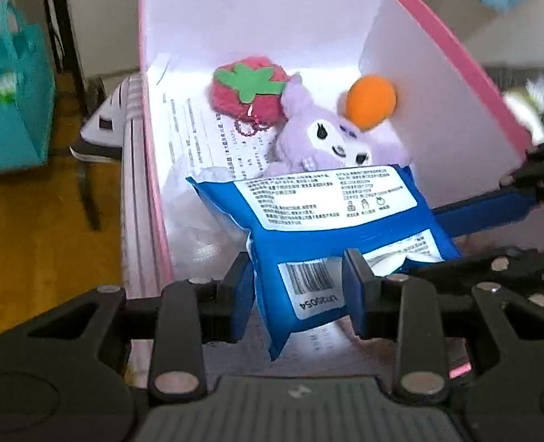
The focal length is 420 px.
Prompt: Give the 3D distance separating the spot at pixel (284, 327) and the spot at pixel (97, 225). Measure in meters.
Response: 0.931

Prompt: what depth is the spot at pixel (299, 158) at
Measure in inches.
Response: 10.4

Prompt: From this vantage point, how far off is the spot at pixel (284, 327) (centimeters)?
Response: 13.7

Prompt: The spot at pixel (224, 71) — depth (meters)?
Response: 0.291

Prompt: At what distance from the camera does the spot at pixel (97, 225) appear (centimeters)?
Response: 96.4

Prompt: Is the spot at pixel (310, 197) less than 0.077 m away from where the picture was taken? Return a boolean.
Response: False

